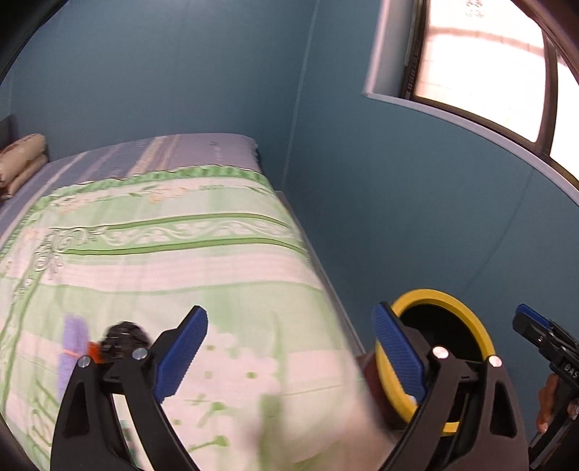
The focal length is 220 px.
What depth would a depth sensor at the camera report for the surface at (139, 88), in millimeters?
Answer:
931 millimetres.
Which object, the surface at (333, 396) or the surface at (194, 222), has more distance to the camera?
Answer:
I'd go with the surface at (194, 222).
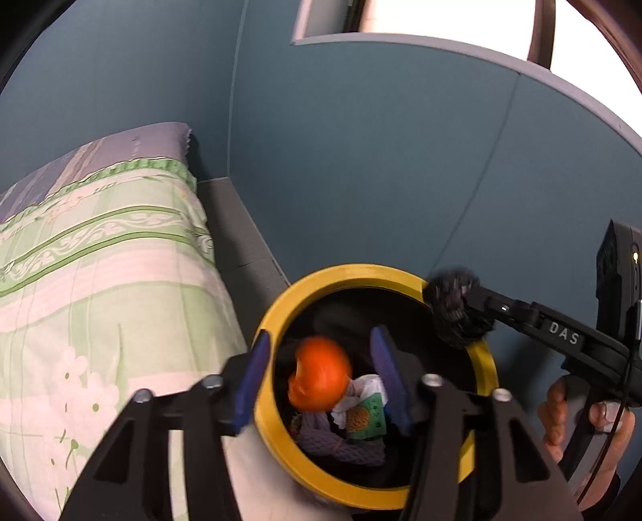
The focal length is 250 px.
What depth would a depth sensor at the camera report for the surface at (334, 318), in millimeters?
Answer:
305 millimetres.
Which object, the surface at (333, 218) or the surface at (381, 356), has more distance to the camera?
Answer:
I'd go with the surface at (333, 218).
